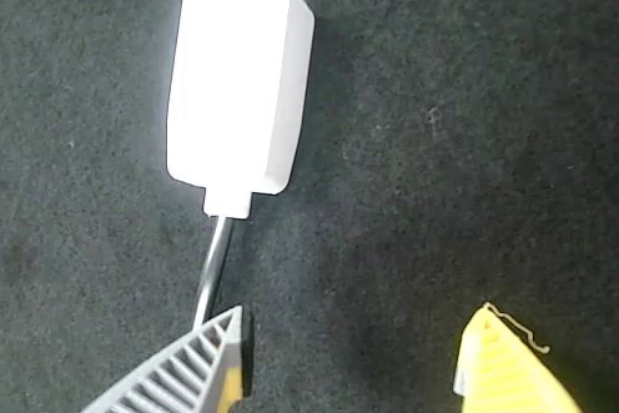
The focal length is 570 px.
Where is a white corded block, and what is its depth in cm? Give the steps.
Pixel: (243, 43)
Opposite edges: (171, 86), (302, 103)
Span in the image = sqrt((302 - 171)^2 + (103 - 86)^2) = 132 px
Actual span: about 3.3 cm
Depth = focal length * actual span / span in the image = 570 * 3.3 / 132 = 14.2 cm
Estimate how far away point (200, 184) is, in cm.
14.6
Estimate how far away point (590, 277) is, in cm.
12.2
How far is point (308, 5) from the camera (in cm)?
15.1
